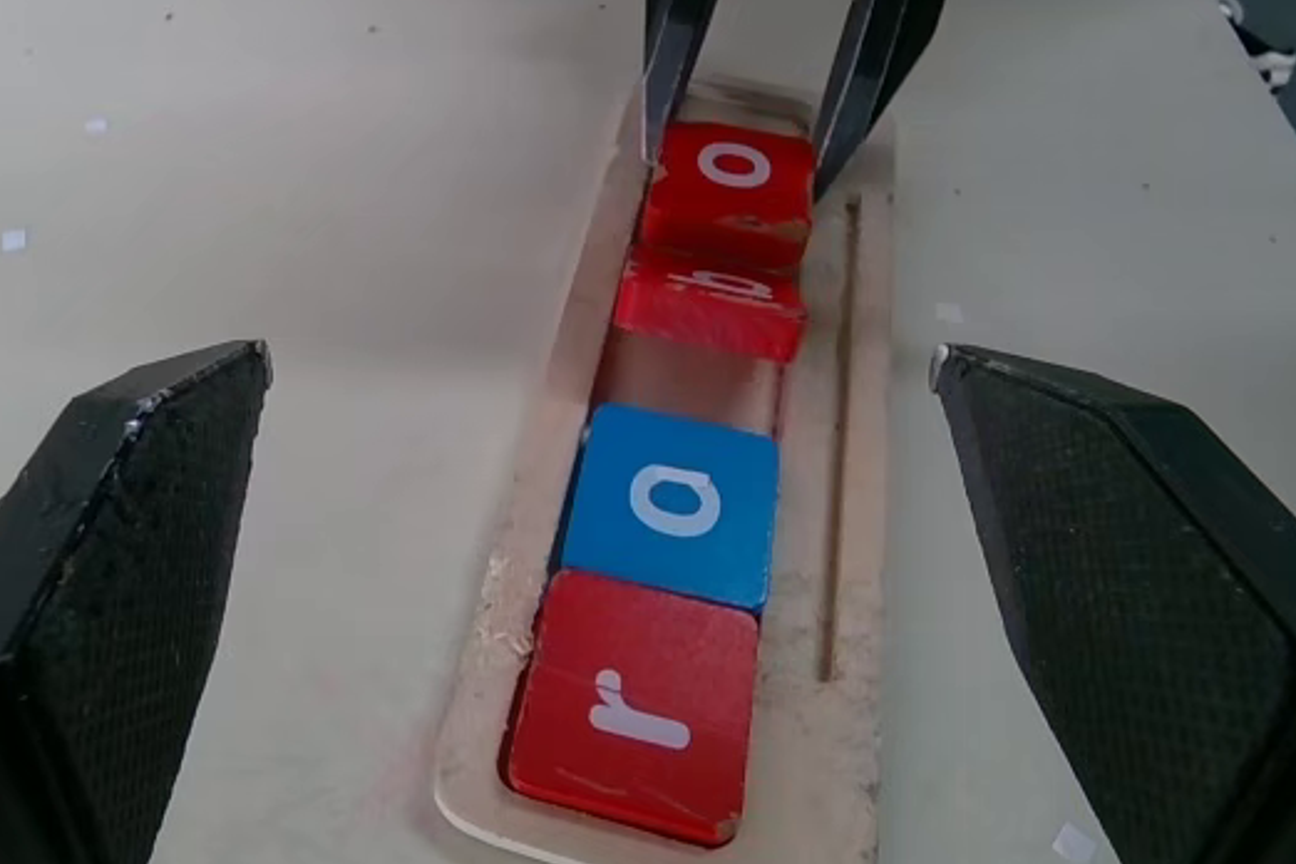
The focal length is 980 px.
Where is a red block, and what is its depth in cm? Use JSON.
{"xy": [631, 723], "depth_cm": 12.9}
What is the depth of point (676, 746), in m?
0.127
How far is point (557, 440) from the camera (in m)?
0.160
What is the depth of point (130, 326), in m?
0.177
